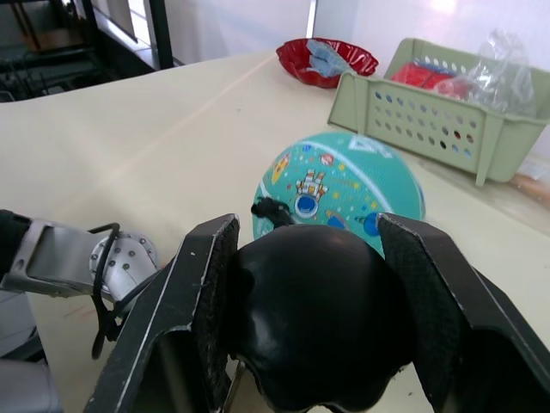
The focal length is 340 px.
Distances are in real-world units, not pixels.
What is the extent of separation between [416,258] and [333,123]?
590 millimetres

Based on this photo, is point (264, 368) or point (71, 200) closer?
point (264, 368)

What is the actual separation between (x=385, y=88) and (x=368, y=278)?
0.530m

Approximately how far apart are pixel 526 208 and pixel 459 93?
0.649 ft

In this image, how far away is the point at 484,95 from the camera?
50.1 cm

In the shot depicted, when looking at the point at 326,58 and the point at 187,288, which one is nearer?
the point at 187,288

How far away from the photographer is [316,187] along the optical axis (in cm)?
29.9

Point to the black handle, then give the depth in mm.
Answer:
[314, 322], 69 mm

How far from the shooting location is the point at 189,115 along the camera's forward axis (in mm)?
641

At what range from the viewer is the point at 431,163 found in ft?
1.835

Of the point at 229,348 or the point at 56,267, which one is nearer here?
the point at 229,348

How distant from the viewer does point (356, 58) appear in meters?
0.818

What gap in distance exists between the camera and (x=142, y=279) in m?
0.292

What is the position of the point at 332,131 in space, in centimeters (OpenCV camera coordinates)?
(10.7, -13.6, 61.8)

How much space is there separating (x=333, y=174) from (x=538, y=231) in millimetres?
354

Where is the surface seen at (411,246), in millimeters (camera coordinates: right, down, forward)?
(30, 9, 74)

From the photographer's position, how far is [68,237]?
0.299m

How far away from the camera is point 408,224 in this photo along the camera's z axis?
0.081m
